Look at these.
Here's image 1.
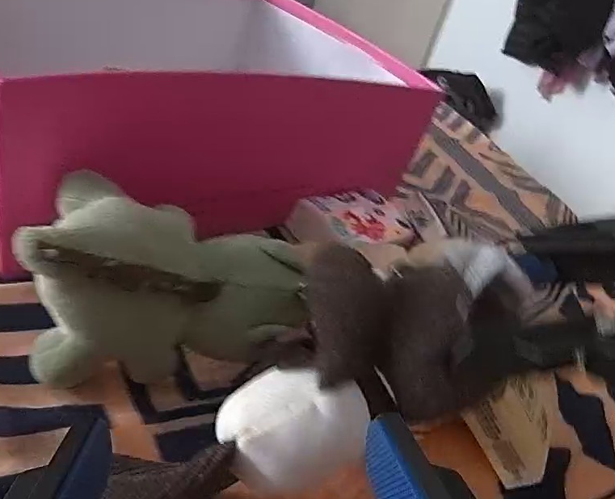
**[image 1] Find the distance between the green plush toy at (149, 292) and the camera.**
~6.4 inches

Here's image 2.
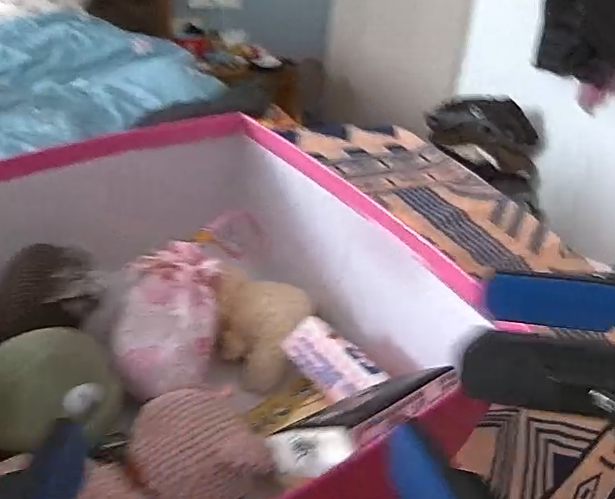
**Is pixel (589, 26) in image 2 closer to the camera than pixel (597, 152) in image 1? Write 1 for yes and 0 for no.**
1

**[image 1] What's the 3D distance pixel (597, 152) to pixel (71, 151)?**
~64.2 inches

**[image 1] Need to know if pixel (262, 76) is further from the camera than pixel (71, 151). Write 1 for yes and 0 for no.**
1

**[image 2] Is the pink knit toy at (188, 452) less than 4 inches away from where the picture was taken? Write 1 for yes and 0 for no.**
0

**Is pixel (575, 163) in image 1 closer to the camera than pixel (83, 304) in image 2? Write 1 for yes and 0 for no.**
0

